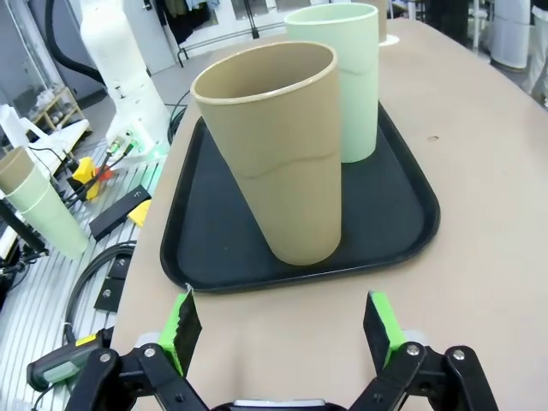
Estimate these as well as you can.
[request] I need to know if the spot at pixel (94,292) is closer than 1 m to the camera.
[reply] Yes.
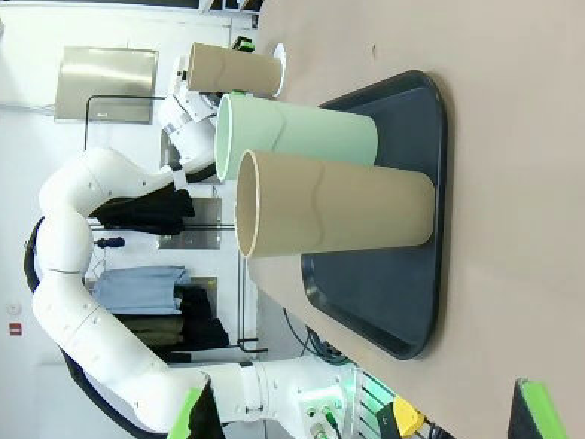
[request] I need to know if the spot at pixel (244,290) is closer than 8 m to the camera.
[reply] Yes.
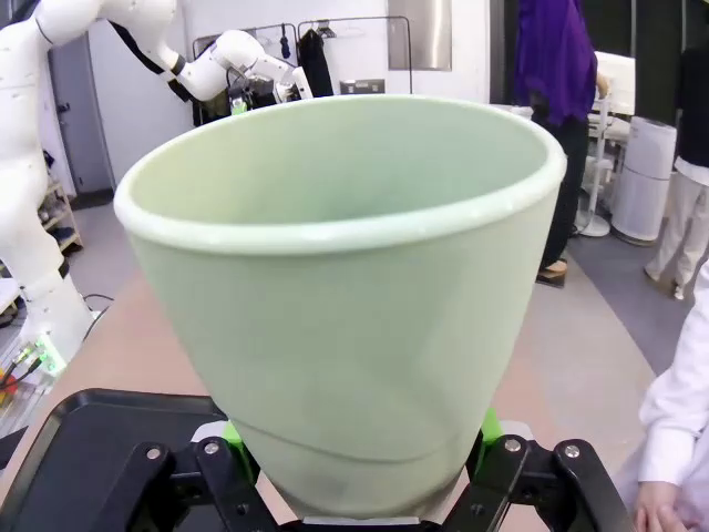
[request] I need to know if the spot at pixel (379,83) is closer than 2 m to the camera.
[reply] No.
